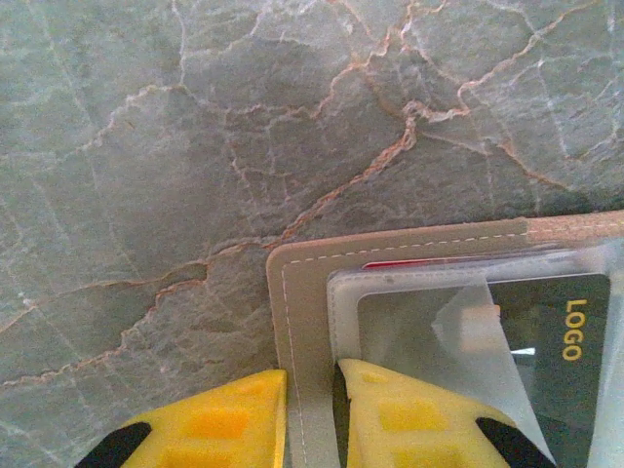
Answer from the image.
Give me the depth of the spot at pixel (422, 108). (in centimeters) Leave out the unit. 8.0
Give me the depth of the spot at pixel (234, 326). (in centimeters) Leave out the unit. 8.9
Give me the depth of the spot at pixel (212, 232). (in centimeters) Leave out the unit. 8.1
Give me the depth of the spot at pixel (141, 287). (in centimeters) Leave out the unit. 8.2
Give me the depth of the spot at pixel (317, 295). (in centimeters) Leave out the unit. 8.7
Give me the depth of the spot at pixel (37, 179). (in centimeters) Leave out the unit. 7.3
